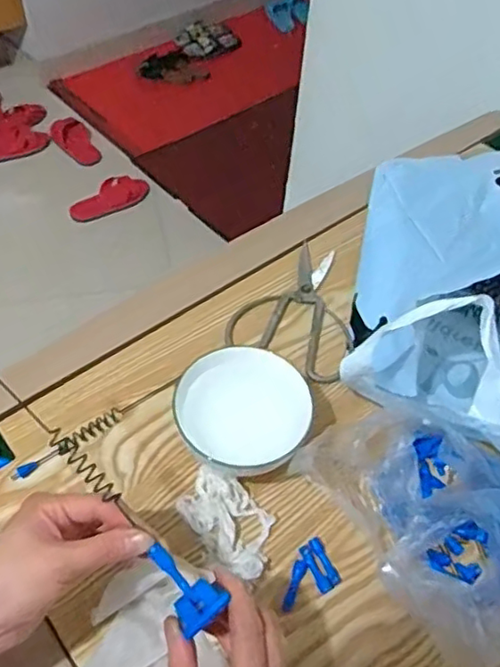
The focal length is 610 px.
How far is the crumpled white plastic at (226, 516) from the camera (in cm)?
48.7
